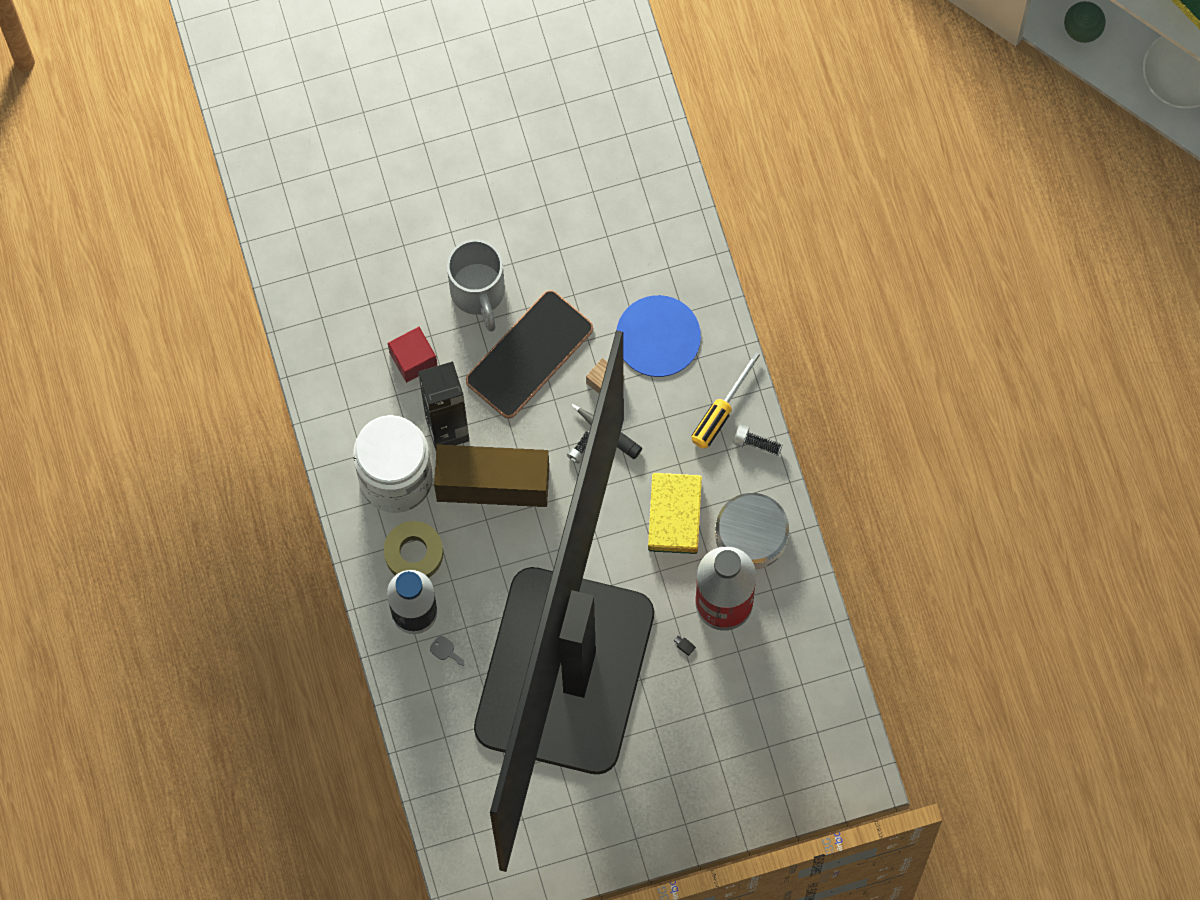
Input: Please tell me the depth of the key at (x=444, y=650) as seen from the camera. Report lengths in metres. Format: JSON
Output: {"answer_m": 4.82}
Input: Is the jar at (x=393, y=464) set back farther from the camera than the point at (x=376, y=731)? Format: JSON
Output: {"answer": false}
Input: Can you measure the key at (x=444, y=650) to the mug at (x=476, y=279)? Report lengths in metres. Format: JSON
Output: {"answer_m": 0.45}
Input: Say how far the jar at (x=393, y=464) is from the coaster at (x=659, y=335). Report lengths in metres. Format: JSON
Output: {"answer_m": 0.38}
Input: Compared with the point at (x=1014, y=312), is the point at (x=501, y=809) farther from the camera? Format: JSON
Output: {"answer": false}
Input: Along the viewing direction, how far away is the coaster at (x=659, y=335)? Report lengths in metres. Format: JSON
Output: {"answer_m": 4.93}
Input: I need to know if the mug at (x=476, y=279) is closer than 2 m to the camera. Format: JSON
Output: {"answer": false}
Input: Tell me whether the point at (x=1105, y=335) is closer to the camera than the point at (x=489, y=329). Format: JSON
Output: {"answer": false}
